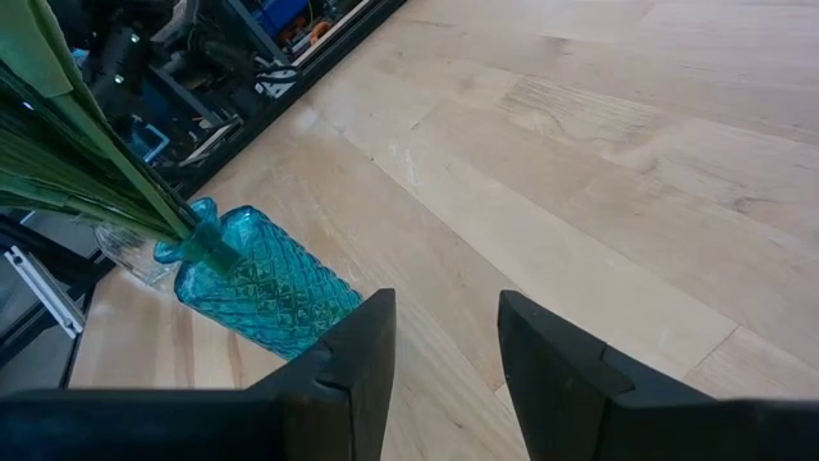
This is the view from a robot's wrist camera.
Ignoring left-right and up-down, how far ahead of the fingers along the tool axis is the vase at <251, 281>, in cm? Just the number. 7.5
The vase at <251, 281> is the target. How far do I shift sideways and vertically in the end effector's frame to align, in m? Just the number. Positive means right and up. [-0.085, -0.033]
